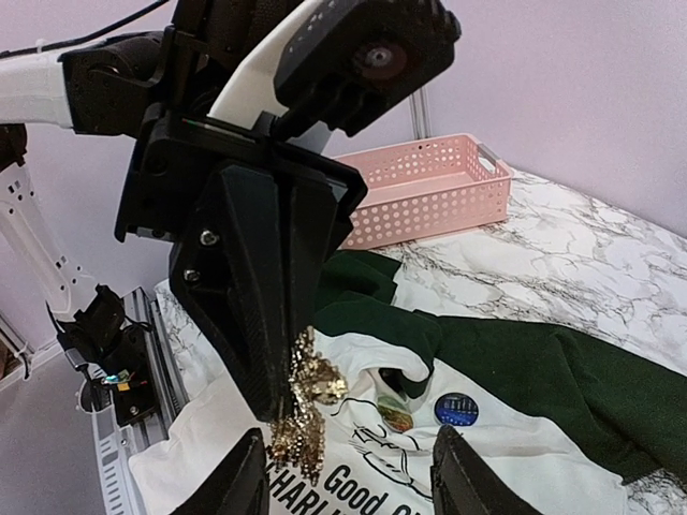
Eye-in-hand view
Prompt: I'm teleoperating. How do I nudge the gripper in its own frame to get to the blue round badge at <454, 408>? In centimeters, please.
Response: right: 10.6 centimeters, then down: 18.2 centimeters, then forward: 16.9 centimeters

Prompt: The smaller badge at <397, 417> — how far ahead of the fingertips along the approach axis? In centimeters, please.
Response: about 15.7 centimeters

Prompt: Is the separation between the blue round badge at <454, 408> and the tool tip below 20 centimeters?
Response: no

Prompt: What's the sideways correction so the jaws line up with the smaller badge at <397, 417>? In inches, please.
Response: right: 1.9 inches

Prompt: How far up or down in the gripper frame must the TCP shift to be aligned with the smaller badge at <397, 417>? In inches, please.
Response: down: 7.0 inches

